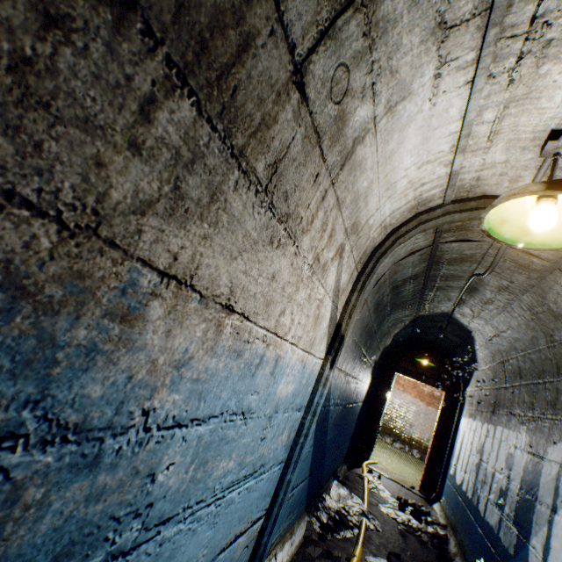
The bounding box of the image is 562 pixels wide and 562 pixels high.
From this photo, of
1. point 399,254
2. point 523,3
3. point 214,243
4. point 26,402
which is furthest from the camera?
point 399,254

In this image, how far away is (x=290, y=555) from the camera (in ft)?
7.78

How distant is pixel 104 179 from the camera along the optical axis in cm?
45

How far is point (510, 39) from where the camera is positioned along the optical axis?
3.62 ft

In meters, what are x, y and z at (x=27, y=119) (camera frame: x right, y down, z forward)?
(-0.32, -0.20, 0.35)

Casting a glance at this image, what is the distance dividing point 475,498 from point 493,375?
5.34ft

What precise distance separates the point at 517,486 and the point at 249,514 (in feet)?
9.21

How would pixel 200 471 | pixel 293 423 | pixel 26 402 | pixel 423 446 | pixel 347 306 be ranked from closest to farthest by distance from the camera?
pixel 26 402 → pixel 200 471 → pixel 293 423 → pixel 347 306 → pixel 423 446

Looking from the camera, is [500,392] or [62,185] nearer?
[62,185]

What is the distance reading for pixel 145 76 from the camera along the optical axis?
0.46 metres

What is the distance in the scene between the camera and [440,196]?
1941 mm

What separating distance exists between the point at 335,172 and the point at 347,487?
5027 millimetres

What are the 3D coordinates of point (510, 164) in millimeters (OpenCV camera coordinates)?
(1357, -688, 1661)

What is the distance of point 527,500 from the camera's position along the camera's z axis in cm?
245

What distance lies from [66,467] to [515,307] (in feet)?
12.4

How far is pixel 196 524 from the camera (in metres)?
1.00

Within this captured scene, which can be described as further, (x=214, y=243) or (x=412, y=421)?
(x=412, y=421)

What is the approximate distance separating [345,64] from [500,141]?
1.17 meters

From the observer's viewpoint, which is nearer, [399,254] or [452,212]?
[452,212]

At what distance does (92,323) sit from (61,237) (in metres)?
0.16

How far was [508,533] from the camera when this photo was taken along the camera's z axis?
102 inches

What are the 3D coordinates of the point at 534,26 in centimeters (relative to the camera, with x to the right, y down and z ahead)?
(96, -96, 106)

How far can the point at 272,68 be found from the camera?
2.29 ft
